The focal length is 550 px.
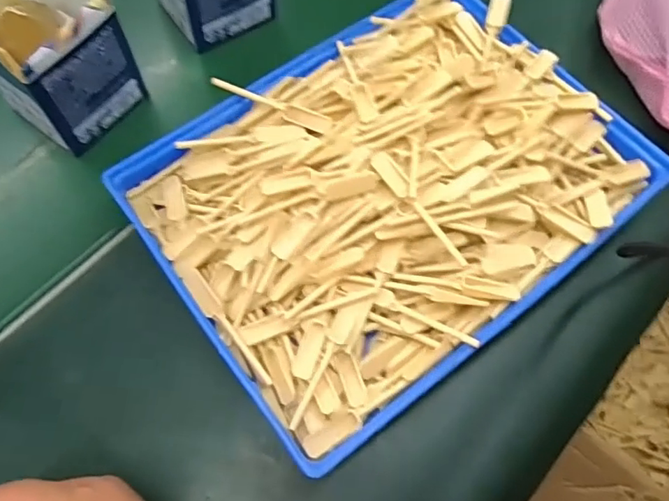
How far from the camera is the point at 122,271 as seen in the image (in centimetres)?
40.9

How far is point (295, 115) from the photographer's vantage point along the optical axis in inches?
15.14

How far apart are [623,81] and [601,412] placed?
490 mm

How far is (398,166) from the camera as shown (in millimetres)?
351

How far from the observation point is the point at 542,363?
37.3 centimetres

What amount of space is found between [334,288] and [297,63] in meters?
0.18

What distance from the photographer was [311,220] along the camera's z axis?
0.34 meters

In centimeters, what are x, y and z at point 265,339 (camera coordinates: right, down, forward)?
(-4.3, 5.5, 33.8)

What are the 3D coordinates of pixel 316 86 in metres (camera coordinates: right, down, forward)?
(-0.014, -0.123, 0.404)

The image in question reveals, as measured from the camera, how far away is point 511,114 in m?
0.38

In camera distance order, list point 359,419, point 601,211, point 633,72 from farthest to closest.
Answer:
point 633,72
point 601,211
point 359,419

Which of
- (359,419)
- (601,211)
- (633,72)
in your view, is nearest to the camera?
(359,419)

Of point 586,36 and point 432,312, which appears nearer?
point 432,312

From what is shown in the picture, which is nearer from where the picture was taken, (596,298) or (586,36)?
(596,298)

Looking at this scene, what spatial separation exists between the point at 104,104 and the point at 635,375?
77.6 centimetres

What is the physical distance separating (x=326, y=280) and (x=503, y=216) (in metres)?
0.12

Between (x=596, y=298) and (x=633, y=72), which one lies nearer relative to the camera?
(x=596, y=298)

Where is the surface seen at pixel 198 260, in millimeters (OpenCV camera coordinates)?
(-89, 6, 353)

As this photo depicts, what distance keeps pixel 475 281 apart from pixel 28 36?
34.4 cm

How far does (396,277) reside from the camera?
0.35 meters

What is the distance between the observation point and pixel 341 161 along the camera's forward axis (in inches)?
14.06

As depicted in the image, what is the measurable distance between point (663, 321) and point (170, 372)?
0.72 metres

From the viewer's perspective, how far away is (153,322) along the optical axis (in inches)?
17.38
